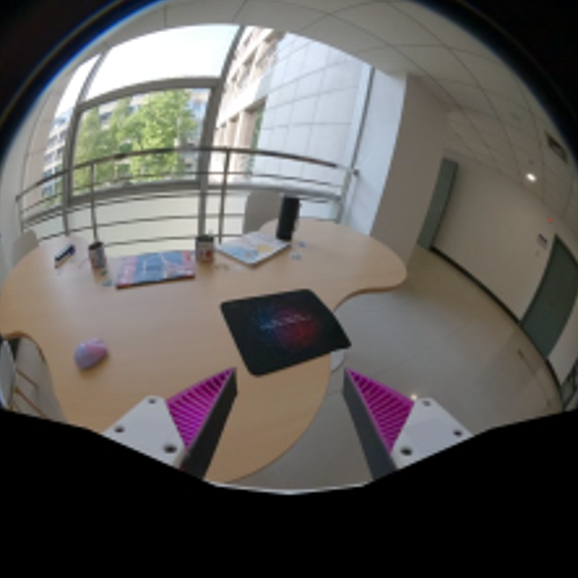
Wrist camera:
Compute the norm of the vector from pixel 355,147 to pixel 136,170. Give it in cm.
Around 224.5 cm.
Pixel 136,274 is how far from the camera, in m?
About 0.626 m from the camera.
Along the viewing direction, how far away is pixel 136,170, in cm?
Maybe 144.6 cm.
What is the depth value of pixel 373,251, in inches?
Its depth is about 47.4 in.
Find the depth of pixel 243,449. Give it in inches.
It's 12.1 in away.
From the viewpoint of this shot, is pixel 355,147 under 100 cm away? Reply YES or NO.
NO.
